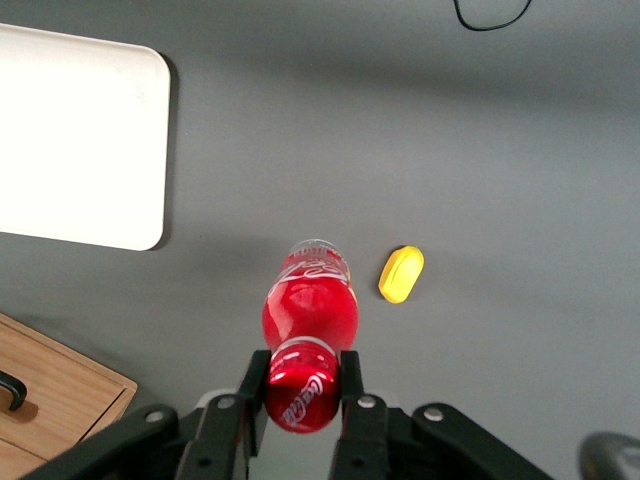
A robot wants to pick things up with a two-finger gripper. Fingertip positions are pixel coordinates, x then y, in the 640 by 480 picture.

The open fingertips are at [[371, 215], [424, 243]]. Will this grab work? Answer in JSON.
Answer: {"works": false, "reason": "slips"}

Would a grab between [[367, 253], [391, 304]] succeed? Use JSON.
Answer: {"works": false, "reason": "slips"}

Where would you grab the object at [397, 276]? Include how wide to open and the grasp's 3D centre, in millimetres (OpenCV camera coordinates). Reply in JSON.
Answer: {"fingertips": [[368, 279], [430, 262]], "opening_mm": 90, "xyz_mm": [104, 42, 536]}

